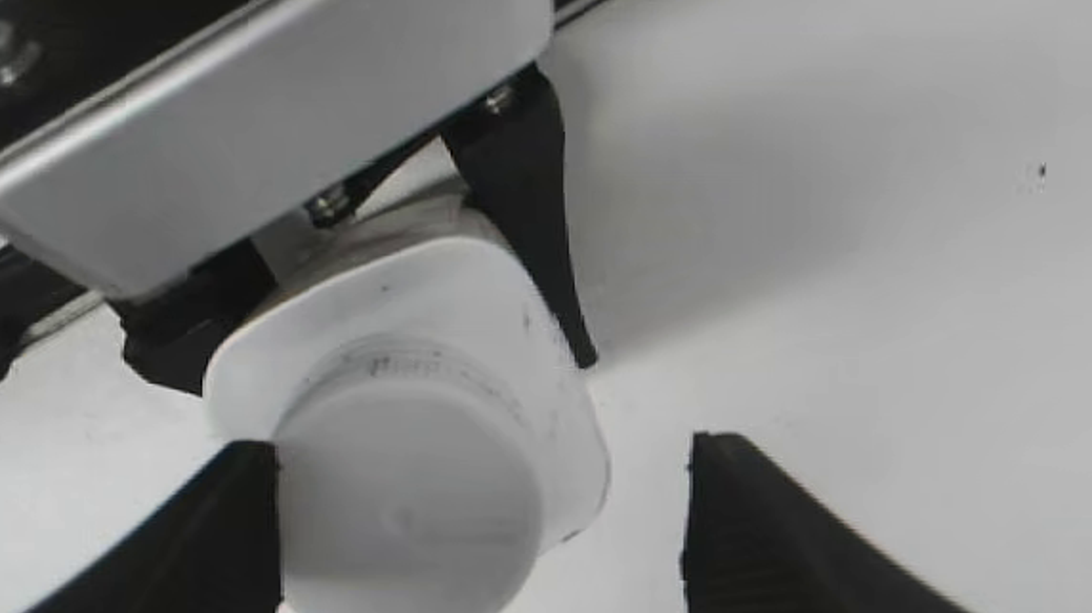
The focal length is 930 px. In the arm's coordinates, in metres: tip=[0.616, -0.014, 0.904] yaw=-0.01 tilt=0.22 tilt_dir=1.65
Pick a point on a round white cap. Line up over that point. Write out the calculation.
Round white cap: pixel (407, 508)
Spot straight below the gripper: (487, 504)
Offset right in the image ≈ -0.011 m
Offset up in the image ≈ 0.000 m
Image right, in the arm's axes = (cos(yaw), sin(yaw)) = (cos(-0.01), sin(-0.01)) = (1.000, -0.010)
Image up, in the arm's axes = (-sin(yaw), cos(yaw)) = (0.010, 1.000)
Move = offset right · image right + offset up · image up = -0.011 · (1.000, -0.010) + 0.000 · (0.010, 1.000) = (-0.011, 0.000) m
New position = tip + move = (0.616, -0.014) + (-0.011, 0.000) = (0.605, -0.014) m
Length of the move = √((-0.011)² + 0.000²) = 0.011 m
Lined up already (within 0.02 m)? 0.011 < 0.02, so yes
